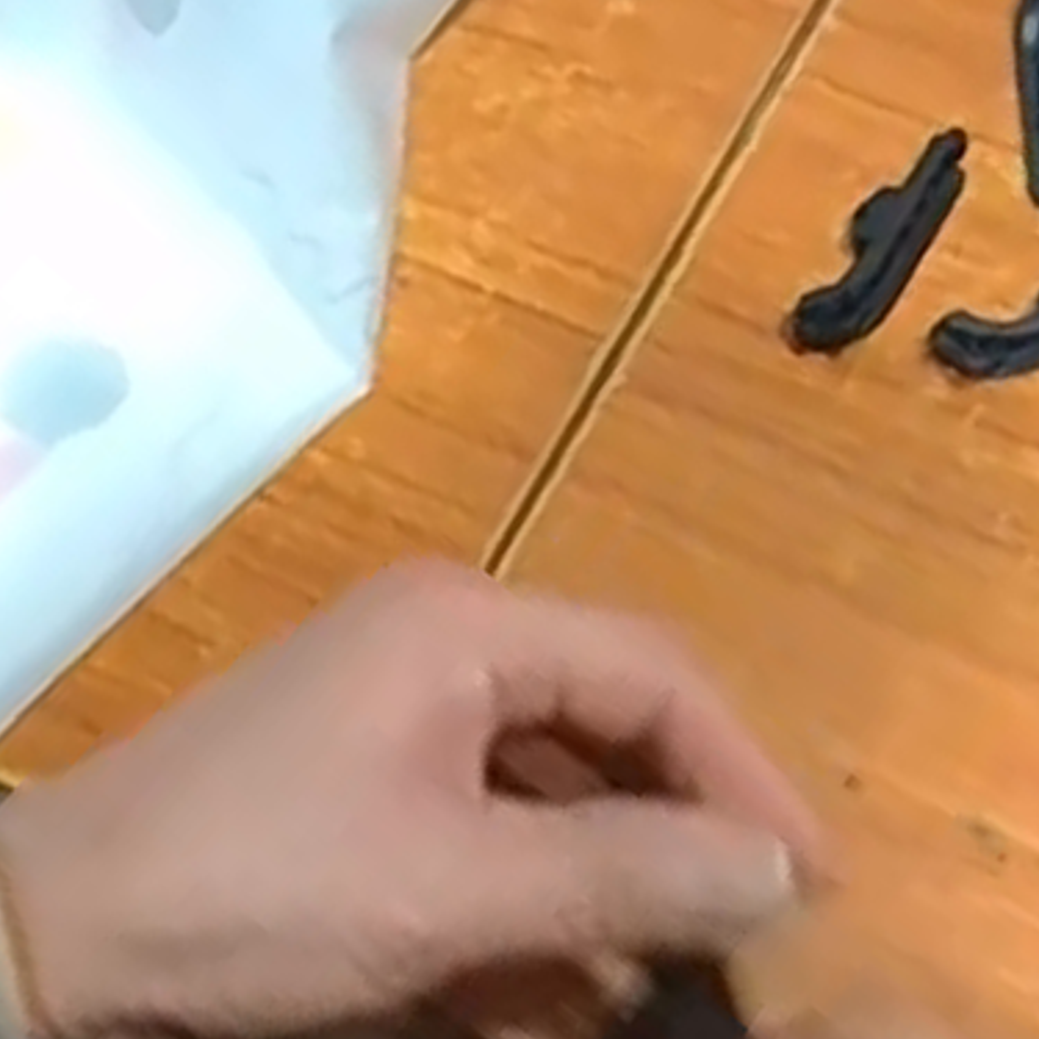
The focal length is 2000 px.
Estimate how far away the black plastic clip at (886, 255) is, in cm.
51.2
